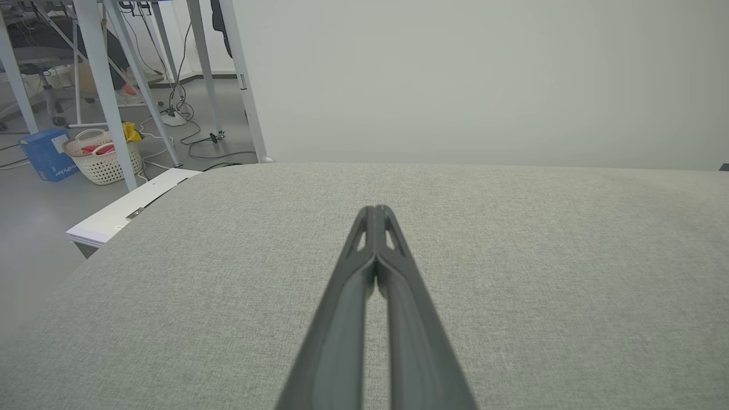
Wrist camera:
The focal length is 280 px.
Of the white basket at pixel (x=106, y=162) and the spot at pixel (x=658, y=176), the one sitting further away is the white basket at pixel (x=106, y=162).
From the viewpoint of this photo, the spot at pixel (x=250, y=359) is 202mm away.
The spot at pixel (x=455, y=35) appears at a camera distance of 538mm.
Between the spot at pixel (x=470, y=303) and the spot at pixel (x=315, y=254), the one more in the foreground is the spot at pixel (x=470, y=303).
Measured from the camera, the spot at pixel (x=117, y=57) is 1841mm away.
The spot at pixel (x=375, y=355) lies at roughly 201mm from the camera.
